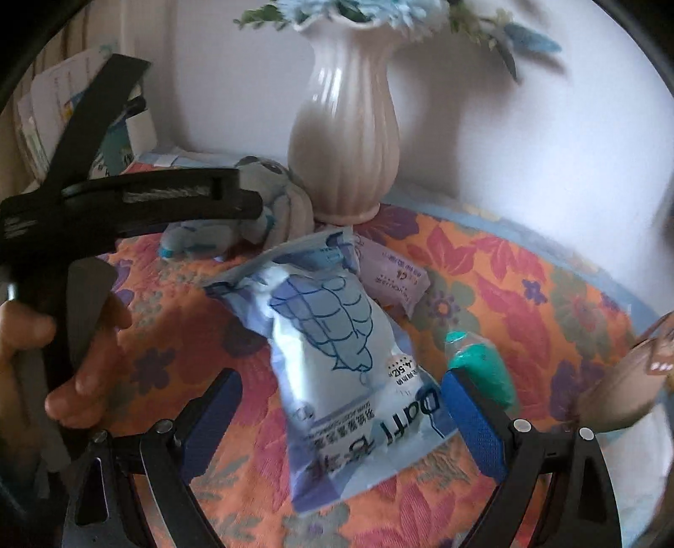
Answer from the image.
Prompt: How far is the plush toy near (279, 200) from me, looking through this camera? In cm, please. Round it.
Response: Roughly 17cm

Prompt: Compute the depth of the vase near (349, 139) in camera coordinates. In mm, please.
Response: Roughly 152mm

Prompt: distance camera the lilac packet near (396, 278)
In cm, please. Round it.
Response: Roughly 16cm

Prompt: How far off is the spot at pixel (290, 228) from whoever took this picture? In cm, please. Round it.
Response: Roughly 16cm

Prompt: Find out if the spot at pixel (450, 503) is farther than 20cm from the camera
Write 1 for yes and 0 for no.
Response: 0

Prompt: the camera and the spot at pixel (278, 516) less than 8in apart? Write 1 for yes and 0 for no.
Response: 1

